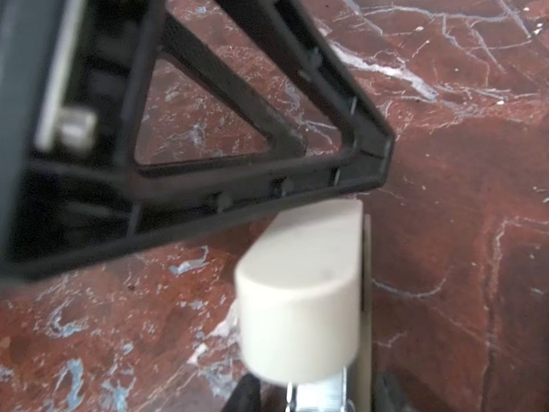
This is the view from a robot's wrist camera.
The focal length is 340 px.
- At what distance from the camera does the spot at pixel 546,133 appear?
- roughly 127 millimetres
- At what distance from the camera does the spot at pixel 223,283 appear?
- roughly 130 millimetres
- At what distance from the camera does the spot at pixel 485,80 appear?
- roughly 150 millimetres
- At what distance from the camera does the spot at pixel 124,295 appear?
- roughly 139 millimetres
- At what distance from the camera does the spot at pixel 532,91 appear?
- roughly 140 millimetres
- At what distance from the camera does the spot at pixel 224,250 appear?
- roughly 137 millimetres
